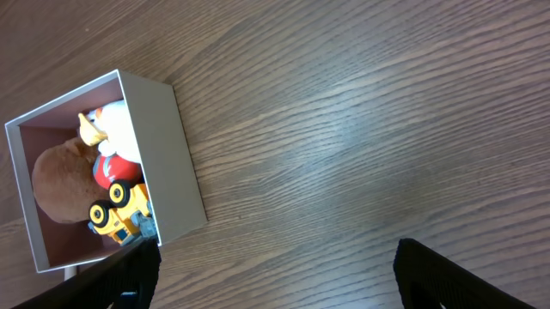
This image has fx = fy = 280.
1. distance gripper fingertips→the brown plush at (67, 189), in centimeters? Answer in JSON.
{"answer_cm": 35.8}
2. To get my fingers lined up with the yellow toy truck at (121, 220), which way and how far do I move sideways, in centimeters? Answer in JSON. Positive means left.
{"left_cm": 18.5}
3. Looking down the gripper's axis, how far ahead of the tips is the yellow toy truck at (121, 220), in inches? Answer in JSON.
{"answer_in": 7.9}
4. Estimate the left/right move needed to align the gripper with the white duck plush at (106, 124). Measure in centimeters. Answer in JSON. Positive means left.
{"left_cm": 20.9}
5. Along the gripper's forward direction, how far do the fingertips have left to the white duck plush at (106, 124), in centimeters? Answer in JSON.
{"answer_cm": 25.5}
